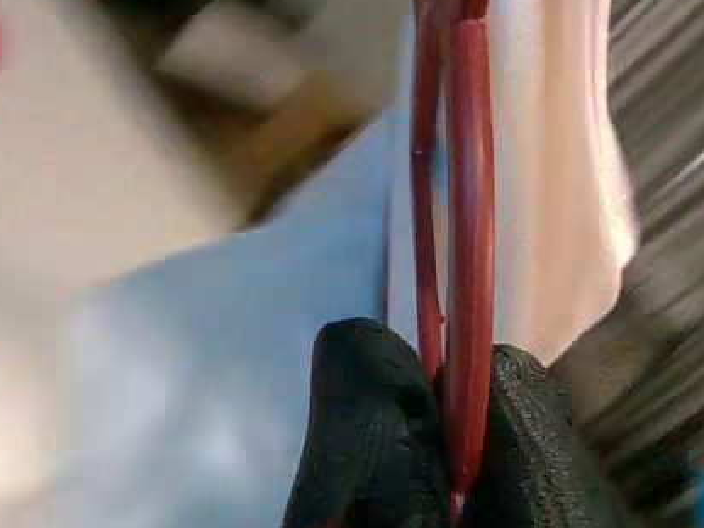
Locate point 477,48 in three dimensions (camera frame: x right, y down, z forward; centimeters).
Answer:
(1.2, -2.1, 6.7)

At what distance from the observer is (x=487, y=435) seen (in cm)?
6.7

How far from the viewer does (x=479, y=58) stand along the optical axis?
66 mm

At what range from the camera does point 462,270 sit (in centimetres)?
6.6

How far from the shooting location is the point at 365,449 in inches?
2.49

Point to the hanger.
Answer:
(453, 162)

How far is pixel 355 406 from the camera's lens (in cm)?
6.9

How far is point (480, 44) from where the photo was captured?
6.7cm

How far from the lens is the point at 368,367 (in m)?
0.07

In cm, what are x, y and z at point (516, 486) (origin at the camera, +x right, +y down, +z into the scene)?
(1.5, 2.1, 6.1)

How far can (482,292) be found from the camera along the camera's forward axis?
2.59 inches

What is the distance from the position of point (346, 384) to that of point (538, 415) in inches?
0.80
